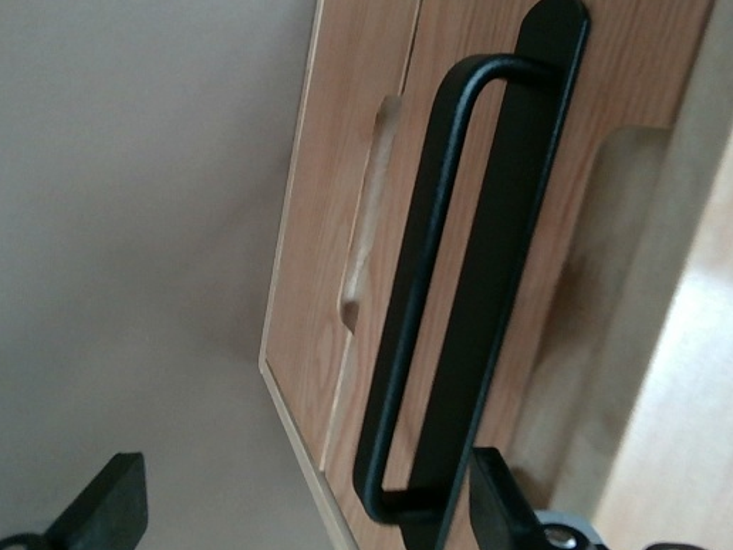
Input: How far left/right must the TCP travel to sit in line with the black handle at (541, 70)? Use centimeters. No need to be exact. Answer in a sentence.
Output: With respect to the gripper tips, the lateral displacement of the black handle at (541, 70) is 7 cm to the right.
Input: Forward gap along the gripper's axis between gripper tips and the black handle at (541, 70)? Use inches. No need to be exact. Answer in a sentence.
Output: The forward distance from the fingertips along the gripper's pointing direction to the black handle at (541, 70) is 1 in.
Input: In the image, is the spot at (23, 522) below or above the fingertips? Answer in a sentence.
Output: In the image, the spot at (23, 522) is below the fingertips.
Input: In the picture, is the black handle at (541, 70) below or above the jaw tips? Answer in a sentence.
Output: In the picture, the black handle at (541, 70) is above the jaw tips.
